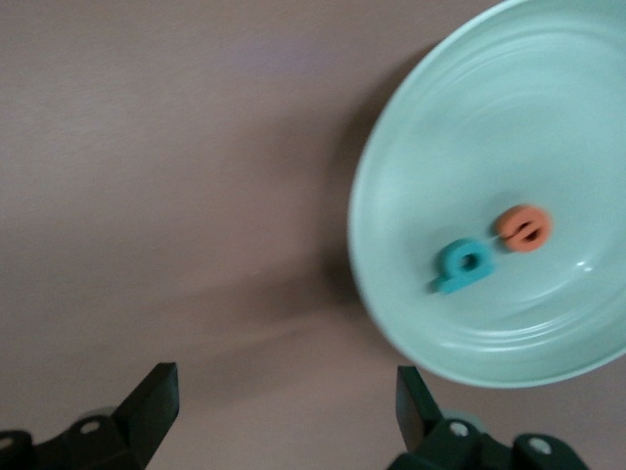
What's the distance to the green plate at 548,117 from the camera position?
approximately 18.6 cm
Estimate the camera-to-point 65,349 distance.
approximately 21.3 cm
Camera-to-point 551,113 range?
approximately 18.5 cm
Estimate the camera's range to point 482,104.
approximately 18.0 cm
